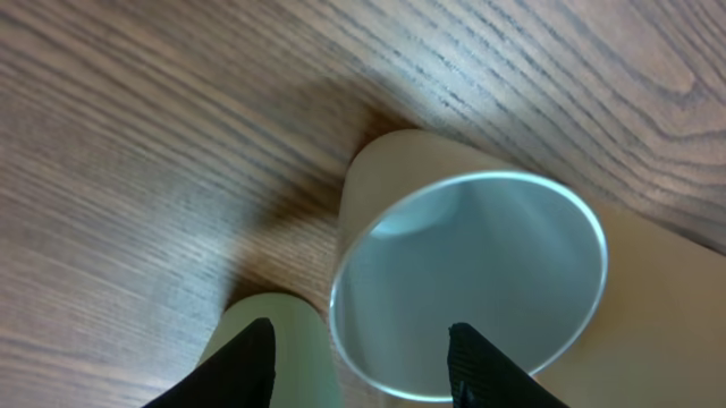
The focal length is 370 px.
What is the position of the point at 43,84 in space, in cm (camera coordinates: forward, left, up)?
(13.8, 12.2, 4.6)

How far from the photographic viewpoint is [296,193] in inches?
6.64

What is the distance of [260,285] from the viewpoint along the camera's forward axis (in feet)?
0.615

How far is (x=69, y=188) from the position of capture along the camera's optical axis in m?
0.156

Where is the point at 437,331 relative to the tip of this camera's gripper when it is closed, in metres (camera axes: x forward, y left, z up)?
(0.033, -0.026, -0.010)

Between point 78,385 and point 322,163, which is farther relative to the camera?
point 78,385

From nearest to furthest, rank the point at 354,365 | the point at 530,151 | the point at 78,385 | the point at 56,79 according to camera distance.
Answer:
the point at 354,365 → the point at 56,79 → the point at 530,151 → the point at 78,385

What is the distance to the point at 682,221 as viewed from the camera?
0.667ft

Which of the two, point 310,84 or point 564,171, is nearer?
point 310,84

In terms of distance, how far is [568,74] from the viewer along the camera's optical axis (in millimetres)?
161

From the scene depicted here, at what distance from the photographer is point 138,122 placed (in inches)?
5.82

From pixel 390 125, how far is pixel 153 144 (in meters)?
0.100

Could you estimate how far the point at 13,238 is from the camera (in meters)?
0.162

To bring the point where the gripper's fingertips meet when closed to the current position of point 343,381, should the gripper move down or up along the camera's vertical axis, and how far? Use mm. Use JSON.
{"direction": "down", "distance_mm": 74}

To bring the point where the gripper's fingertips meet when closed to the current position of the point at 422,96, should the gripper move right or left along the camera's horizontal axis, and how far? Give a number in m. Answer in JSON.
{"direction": "right", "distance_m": 0.025}

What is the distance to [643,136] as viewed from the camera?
178mm

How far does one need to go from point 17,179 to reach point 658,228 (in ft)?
1.023

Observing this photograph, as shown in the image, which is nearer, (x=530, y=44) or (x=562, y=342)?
(x=562, y=342)

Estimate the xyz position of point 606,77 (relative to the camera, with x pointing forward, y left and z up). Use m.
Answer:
(0.163, -0.108, 0.057)

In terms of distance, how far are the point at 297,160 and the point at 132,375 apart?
157mm

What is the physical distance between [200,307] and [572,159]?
20.1 cm

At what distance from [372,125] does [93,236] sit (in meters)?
0.136

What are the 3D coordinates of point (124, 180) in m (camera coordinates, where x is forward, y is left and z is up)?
(0.157, 0.104, 0.011)

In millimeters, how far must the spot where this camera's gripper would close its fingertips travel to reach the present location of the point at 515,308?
61

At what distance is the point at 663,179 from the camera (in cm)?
19.0

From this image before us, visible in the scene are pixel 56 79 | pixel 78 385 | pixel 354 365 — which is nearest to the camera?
pixel 354 365

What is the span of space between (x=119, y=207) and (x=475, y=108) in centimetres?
16.3
